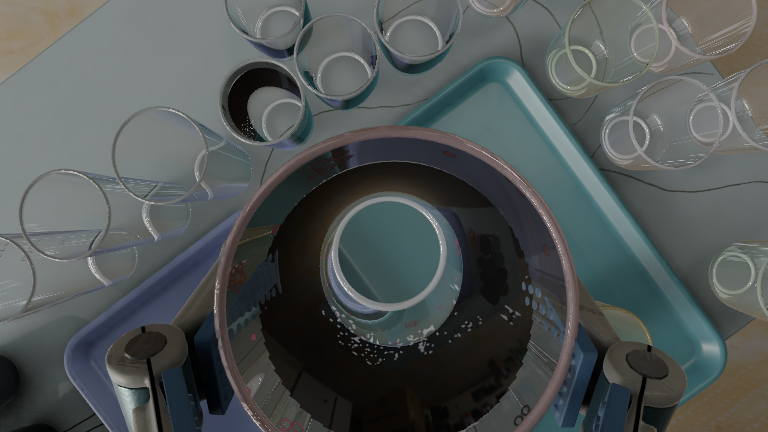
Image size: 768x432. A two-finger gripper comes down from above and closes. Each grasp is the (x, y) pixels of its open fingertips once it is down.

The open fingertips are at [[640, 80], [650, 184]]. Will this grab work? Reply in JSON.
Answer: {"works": true}

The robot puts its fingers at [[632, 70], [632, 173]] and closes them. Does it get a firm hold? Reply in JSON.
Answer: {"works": false, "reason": "blocked"}

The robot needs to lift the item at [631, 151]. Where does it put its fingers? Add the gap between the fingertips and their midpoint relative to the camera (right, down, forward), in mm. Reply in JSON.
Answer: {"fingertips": [[650, 76], [674, 176]], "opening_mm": 83, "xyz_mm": [226, -73, 375]}

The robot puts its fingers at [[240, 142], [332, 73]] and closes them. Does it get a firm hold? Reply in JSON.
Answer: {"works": false, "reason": "blocked"}

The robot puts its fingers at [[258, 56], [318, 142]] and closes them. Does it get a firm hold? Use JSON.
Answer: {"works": true}

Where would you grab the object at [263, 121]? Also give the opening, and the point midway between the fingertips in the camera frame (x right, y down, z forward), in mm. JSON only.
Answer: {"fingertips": [[219, 82], [330, 100]], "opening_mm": 87, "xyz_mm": [-84, -97, 358]}

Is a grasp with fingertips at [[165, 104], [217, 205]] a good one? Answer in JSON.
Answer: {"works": true}

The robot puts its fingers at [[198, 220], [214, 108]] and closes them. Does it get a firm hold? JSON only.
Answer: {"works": true}

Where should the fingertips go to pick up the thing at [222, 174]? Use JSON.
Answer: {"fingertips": [[185, 217], [196, 106]]}

